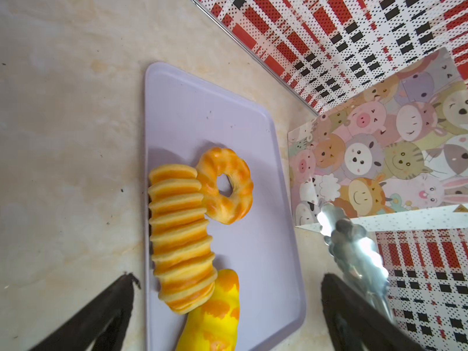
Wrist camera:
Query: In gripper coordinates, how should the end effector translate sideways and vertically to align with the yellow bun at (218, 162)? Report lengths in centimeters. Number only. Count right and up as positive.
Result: (-0.9, -2.4)
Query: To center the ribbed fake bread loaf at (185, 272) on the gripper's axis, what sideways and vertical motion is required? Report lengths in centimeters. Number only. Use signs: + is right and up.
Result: (-4.0, -8.2)
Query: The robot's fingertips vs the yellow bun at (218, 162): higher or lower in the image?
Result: Lower
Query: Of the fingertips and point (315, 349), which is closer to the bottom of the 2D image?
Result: Point (315, 349)
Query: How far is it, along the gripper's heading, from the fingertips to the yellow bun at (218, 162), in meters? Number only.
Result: 0.194
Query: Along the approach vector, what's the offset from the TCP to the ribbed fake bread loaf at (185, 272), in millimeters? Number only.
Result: 73
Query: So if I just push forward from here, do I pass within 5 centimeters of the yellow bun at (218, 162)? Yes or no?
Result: Yes
